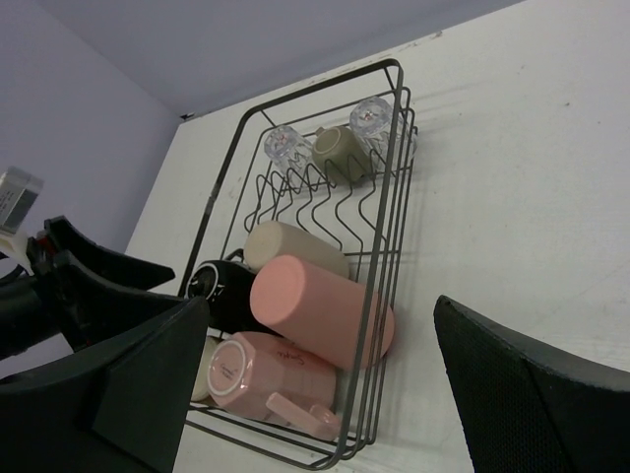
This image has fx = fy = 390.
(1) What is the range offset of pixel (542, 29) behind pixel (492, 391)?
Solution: Around 36.3cm.
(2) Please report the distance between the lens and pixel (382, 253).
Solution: Around 46.2cm.
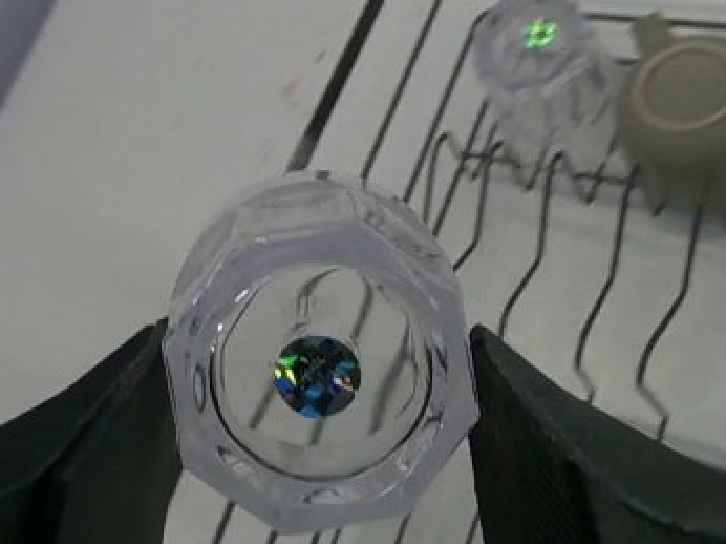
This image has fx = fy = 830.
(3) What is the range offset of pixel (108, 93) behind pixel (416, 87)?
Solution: Around 13.9cm.
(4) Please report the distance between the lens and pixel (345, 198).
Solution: Around 13.4cm.
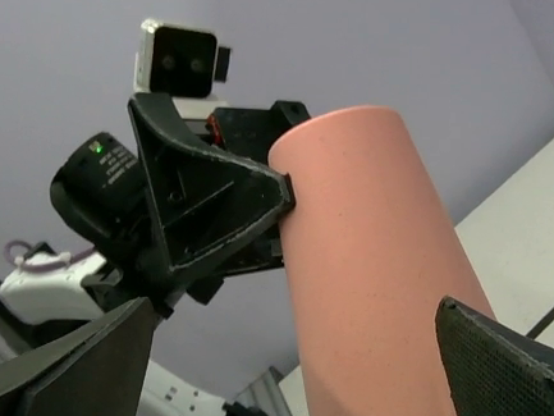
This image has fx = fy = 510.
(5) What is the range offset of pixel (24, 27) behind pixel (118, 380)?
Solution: Around 60.8cm.
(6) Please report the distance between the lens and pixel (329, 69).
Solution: Around 83.1cm.
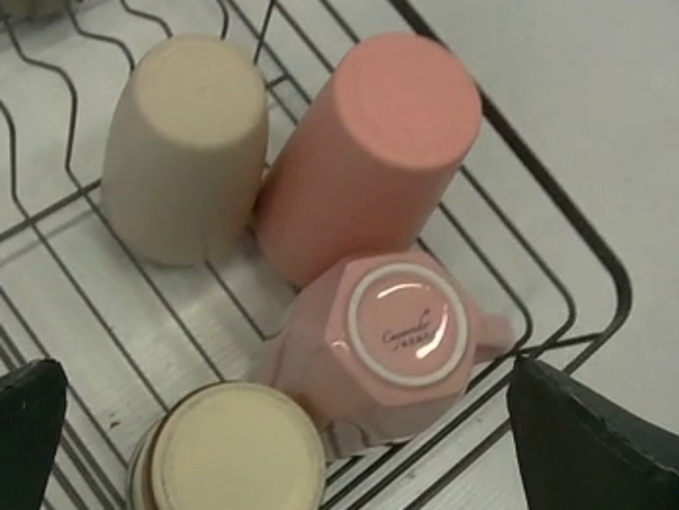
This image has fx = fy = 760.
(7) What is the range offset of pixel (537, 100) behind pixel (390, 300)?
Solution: Around 22.6cm.
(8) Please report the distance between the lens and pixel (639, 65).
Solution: Around 54.7cm.
